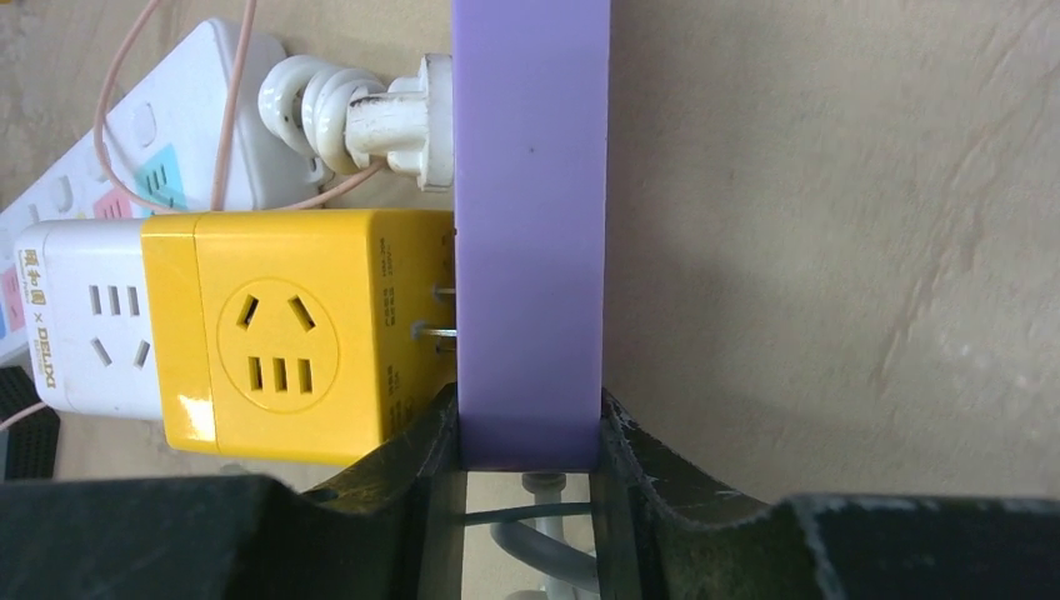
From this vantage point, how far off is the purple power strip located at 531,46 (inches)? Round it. 4 inches.
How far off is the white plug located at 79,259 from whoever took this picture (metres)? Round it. 0.14 metres.
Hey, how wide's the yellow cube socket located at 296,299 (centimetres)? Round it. 6 centimetres.
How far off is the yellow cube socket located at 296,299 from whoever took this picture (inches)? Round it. 5 inches.
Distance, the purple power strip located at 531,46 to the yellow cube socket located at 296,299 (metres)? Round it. 0.07 metres.
